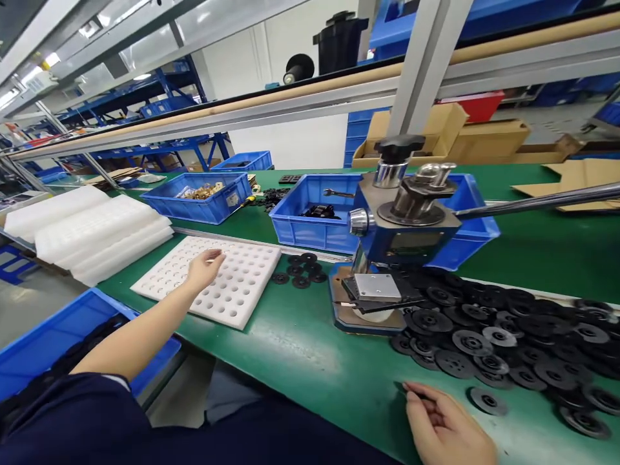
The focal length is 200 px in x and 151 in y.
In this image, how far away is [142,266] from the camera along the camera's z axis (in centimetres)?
55.0

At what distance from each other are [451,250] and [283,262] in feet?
1.144

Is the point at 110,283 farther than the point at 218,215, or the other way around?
the point at 218,215

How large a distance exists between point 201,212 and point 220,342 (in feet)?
1.822

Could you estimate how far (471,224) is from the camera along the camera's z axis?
1.672 feet

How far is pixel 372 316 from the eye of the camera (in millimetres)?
404

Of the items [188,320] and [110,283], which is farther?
[110,283]

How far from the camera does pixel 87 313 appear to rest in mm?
410

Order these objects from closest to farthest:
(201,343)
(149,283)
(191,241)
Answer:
(201,343)
(149,283)
(191,241)

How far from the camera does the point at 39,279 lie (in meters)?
0.900

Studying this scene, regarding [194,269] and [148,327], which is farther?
[194,269]

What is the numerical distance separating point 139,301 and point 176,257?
0.602ft

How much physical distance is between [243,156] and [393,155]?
1.358 meters

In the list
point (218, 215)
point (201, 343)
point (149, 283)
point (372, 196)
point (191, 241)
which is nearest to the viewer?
point (372, 196)

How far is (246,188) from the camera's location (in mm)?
842

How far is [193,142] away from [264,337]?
2.205 metres

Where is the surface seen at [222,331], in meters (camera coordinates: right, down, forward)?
(-0.185, 0.286, 0.401)

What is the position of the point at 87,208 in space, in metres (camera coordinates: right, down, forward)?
(-0.738, -0.114, 0.498)

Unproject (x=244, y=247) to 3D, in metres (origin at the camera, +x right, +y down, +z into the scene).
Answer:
(-0.188, 0.058, 0.567)

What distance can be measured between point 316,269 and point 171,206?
651mm

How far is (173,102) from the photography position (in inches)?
57.90

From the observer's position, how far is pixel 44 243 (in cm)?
35.9

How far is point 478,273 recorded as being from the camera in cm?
111.8
